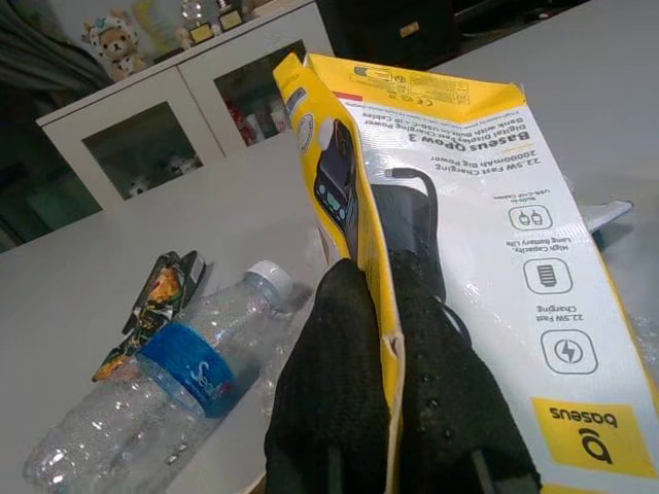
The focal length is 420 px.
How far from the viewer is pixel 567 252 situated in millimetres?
121

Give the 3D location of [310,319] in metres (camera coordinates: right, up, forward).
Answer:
(-0.004, -0.013, 0.073)

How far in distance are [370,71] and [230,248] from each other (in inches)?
10.01

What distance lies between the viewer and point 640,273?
0.611 ft

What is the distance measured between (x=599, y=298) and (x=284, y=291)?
0.564ft

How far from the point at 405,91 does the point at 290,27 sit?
94.3 cm

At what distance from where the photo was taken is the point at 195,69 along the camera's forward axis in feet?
3.307

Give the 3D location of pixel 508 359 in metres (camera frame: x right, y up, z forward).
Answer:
(0.044, -0.028, 0.104)

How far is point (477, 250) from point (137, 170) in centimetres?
118.6

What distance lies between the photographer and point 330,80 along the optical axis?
0.172m

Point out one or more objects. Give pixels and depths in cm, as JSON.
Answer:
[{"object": "teddy bear", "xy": [112, 44], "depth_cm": 116.9}]

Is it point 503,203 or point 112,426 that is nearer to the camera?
point 503,203

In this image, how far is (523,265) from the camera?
0.122 m

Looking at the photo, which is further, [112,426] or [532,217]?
[112,426]

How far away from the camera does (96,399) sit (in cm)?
20.8

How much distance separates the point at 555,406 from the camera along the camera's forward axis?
3.69 inches

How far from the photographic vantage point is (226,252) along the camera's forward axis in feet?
1.290

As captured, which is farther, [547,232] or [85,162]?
[85,162]
